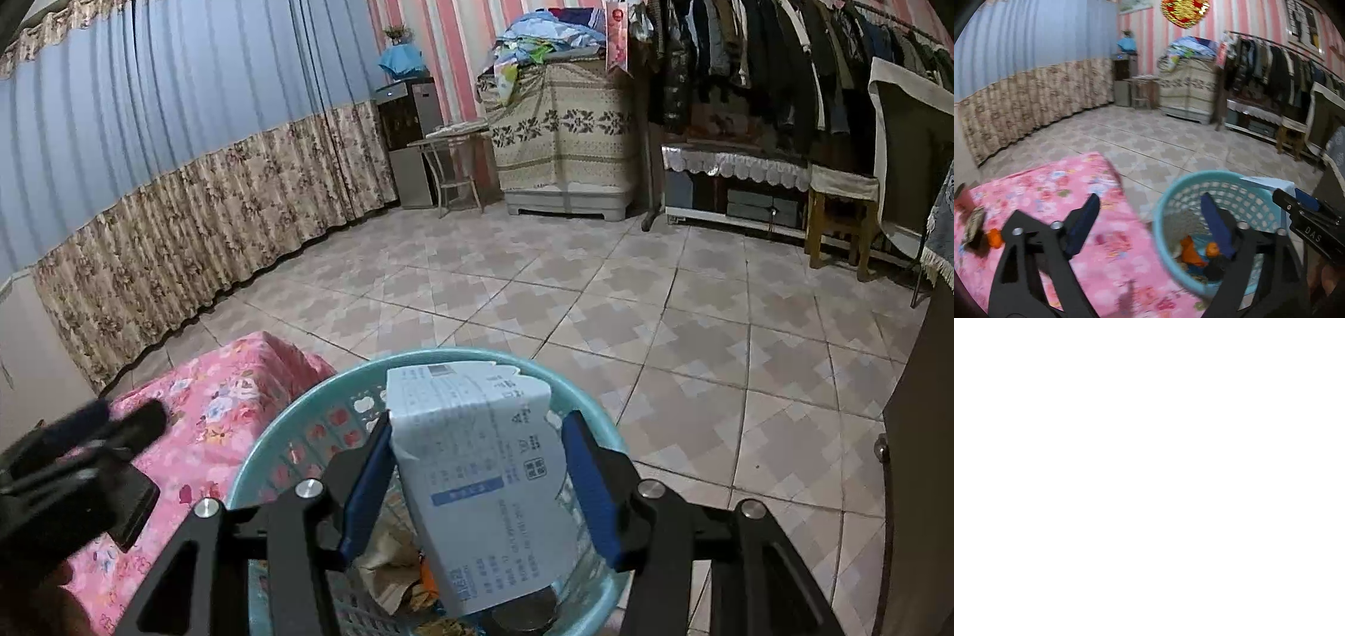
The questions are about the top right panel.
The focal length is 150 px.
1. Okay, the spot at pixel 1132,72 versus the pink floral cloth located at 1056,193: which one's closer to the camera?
The pink floral cloth located at 1056,193
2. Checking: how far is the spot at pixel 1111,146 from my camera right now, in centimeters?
Approximately 142.0 centimeters
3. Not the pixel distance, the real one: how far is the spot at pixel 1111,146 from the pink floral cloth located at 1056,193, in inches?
Approximately 46.5 inches
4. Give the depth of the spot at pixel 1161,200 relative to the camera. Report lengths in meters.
Approximately 0.233 meters
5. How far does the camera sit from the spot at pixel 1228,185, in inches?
Approximately 11.6 inches
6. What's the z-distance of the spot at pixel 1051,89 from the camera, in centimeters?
Approximately 182.6 centimeters
